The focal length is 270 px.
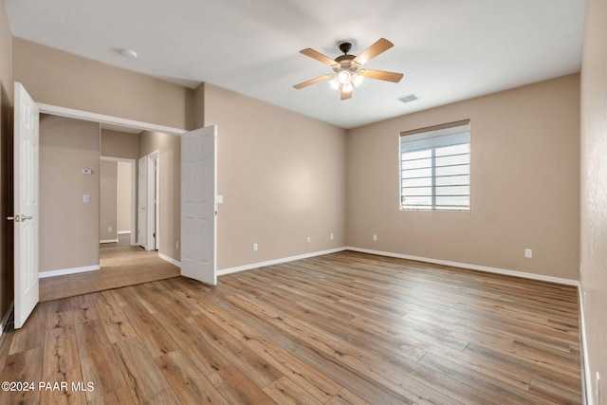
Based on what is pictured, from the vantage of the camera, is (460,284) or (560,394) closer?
(560,394)

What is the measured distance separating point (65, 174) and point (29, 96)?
193cm

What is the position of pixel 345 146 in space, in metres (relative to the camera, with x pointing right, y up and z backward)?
(1.02, 1.35, -6.51)

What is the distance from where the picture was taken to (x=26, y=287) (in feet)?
8.14

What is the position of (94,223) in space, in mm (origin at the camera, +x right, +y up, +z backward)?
(-3520, -351, -4539)

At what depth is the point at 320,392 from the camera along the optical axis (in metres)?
1.61

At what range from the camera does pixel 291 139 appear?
5.32m

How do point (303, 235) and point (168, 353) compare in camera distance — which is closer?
point (168, 353)

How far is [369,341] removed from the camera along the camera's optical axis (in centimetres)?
218

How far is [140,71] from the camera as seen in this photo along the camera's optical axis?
3.66 meters

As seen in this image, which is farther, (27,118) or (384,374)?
(27,118)

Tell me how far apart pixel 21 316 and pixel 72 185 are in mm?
2689

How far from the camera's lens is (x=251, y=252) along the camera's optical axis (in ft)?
15.1

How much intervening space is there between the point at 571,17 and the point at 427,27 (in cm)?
127

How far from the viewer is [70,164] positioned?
4.34m

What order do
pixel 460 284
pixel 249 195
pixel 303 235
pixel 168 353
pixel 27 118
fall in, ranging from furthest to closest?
pixel 303 235 → pixel 249 195 → pixel 460 284 → pixel 27 118 → pixel 168 353

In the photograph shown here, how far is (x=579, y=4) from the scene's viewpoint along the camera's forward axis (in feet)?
7.66

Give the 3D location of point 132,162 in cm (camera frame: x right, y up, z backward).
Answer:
(-439, 102, -692)

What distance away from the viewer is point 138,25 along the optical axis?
2.67m

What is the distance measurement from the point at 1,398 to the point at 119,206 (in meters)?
8.22

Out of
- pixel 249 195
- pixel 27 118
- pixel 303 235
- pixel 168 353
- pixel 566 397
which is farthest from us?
pixel 303 235

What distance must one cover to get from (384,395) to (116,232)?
330 inches

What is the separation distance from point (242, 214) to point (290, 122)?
2.09 meters
